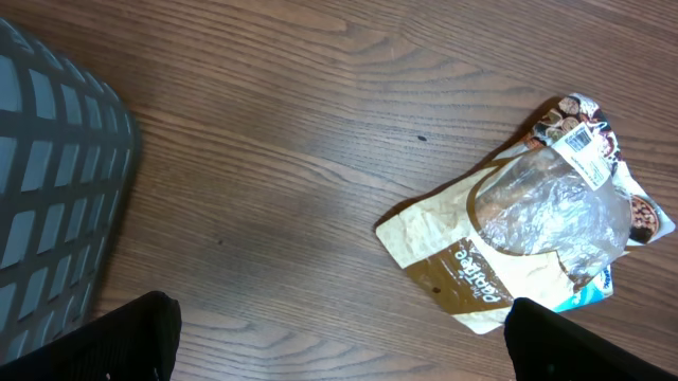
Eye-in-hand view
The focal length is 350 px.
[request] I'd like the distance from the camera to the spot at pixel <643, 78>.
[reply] 33.2 cm.
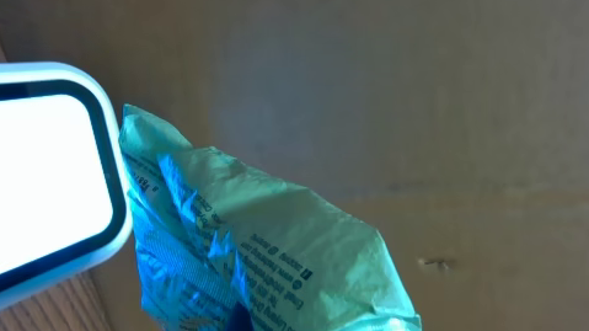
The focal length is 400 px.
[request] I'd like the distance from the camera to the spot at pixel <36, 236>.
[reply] 15.5 cm.
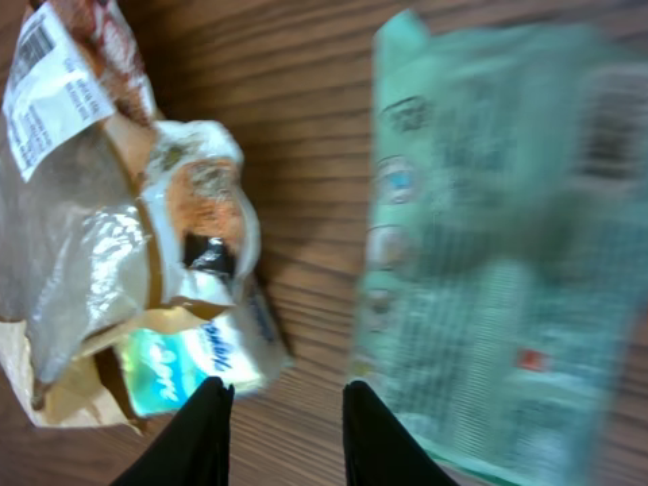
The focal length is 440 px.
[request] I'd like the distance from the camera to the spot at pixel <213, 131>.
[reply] 13.2 cm.
